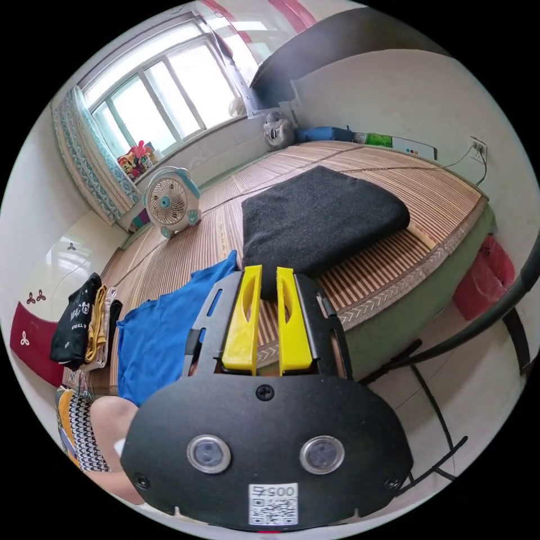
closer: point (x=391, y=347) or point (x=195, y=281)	Point (x=391, y=347)
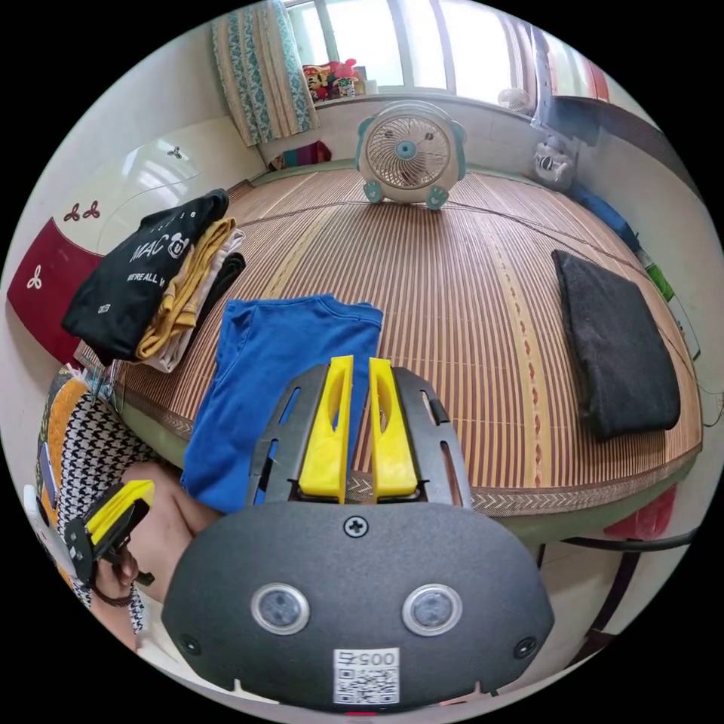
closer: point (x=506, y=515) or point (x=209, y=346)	Point (x=506, y=515)
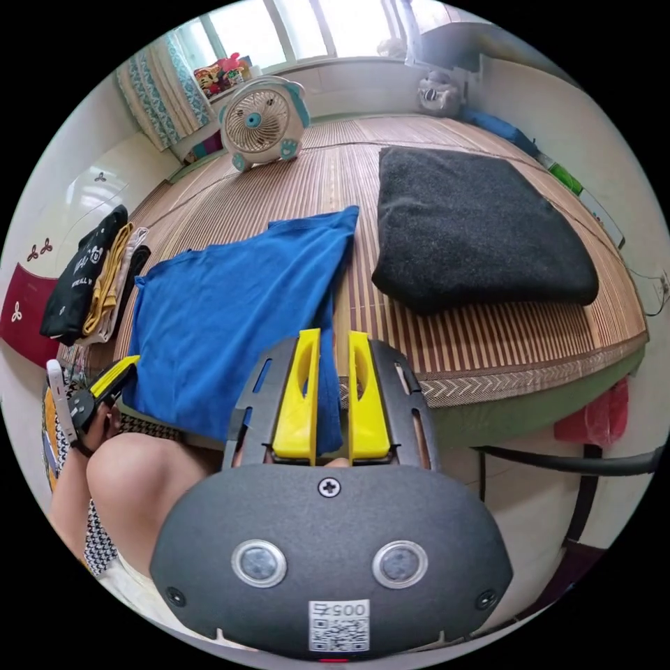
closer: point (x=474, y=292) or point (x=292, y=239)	Point (x=474, y=292)
